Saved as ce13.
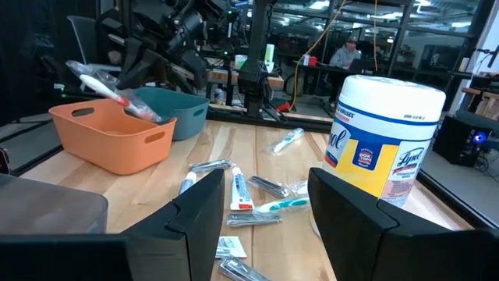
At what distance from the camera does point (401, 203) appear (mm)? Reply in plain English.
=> 280 mm or so.
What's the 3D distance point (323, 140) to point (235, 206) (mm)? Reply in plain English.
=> About 407 mm, straight-line.
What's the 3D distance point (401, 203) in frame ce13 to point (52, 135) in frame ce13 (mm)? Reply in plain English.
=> It's about 2842 mm.
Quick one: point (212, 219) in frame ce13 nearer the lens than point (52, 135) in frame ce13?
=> Yes.
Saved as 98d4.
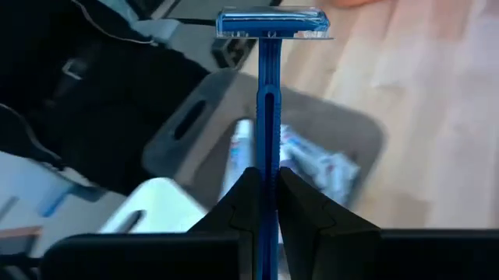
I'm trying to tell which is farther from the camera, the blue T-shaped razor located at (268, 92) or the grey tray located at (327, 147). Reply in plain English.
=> The more distant is the grey tray.
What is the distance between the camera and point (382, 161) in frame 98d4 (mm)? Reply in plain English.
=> That's 269 mm.
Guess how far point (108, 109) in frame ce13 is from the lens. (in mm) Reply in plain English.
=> About 541 mm from the camera.
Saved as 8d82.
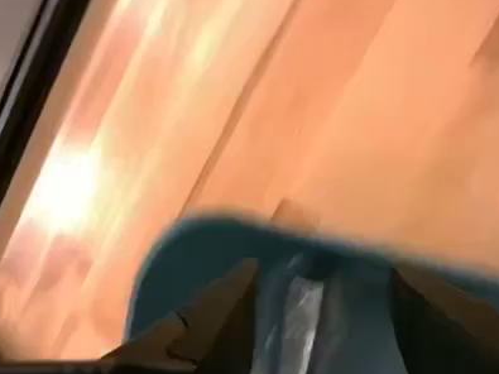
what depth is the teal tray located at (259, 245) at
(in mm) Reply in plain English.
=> It's about 202 mm away.
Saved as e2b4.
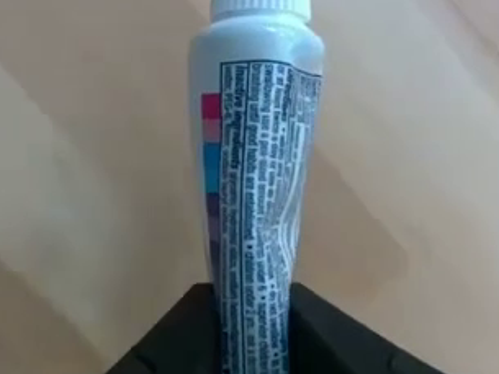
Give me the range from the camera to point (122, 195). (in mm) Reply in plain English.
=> The depth is 125 mm.
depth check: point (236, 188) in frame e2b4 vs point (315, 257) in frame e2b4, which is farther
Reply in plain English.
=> Point (315, 257) in frame e2b4 is the farther one.
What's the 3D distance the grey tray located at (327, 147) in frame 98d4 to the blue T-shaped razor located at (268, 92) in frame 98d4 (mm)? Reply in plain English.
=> Looks like 195 mm.
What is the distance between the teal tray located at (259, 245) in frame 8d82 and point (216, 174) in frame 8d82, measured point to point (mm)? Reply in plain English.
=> 49 mm
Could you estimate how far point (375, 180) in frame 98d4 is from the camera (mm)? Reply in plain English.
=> It's 261 mm away.
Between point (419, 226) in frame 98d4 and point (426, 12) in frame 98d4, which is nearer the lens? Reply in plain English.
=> Point (419, 226) in frame 98d4 is in front.
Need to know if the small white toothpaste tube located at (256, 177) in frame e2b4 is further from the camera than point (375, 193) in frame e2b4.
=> No.
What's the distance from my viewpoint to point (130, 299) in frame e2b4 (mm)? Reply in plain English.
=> 124 mm.
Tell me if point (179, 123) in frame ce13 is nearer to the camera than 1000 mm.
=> Yes.
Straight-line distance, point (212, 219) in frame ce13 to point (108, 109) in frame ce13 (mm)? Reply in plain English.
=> The distance is about 553 mm.
